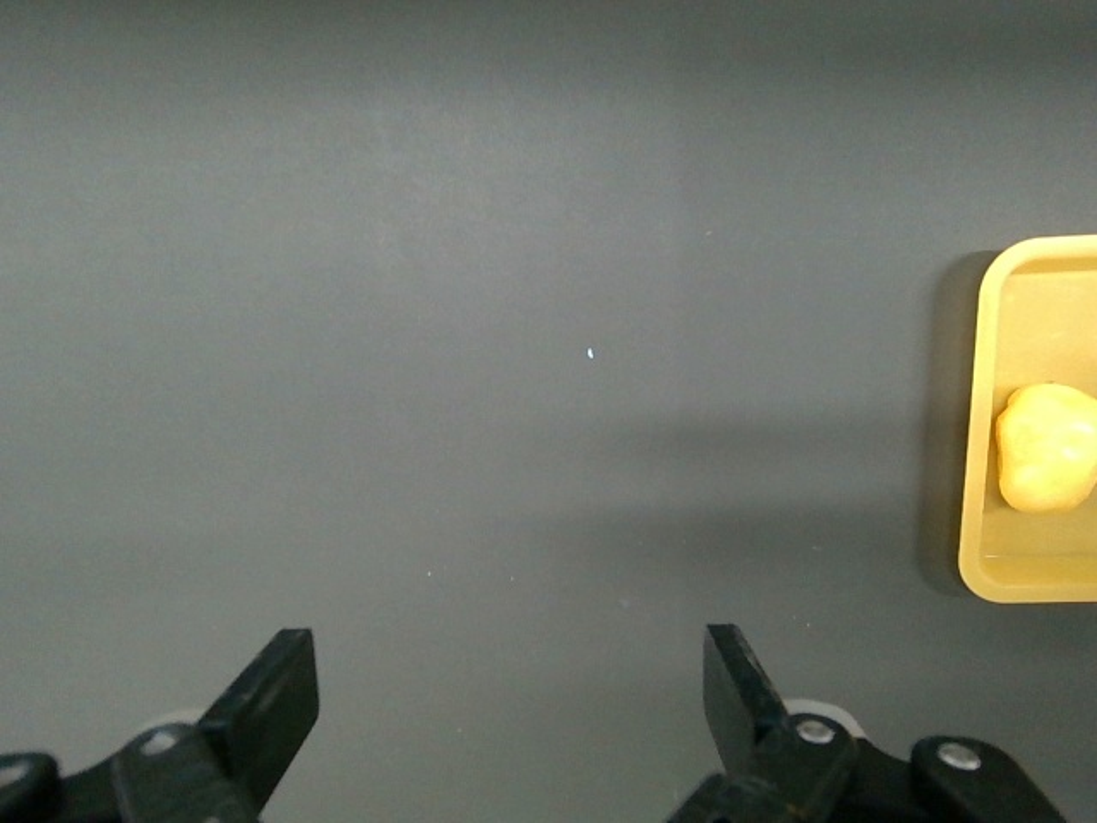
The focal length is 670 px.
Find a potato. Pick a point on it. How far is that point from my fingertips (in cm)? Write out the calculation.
Where the fingertips would meet: pixel (512, 670), depth ≈ 16.4 cm
Potato: pixel (1046, 451), depth ≈ 45.5 cm
Forward = object depth − fingertip depth = 45.5 − 16.4 = 29.1 cm
Right of the fingertips ≈ 35.1 cm
Down from the fingertips ≈ -4.0 cm
Total distance = √(forward² + right² + down²) = √(29.1² + 35.1² + (-4.0)²) = 45.8 cm
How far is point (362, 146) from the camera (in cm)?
47.4
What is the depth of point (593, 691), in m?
0.55
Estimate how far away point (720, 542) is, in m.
0.52
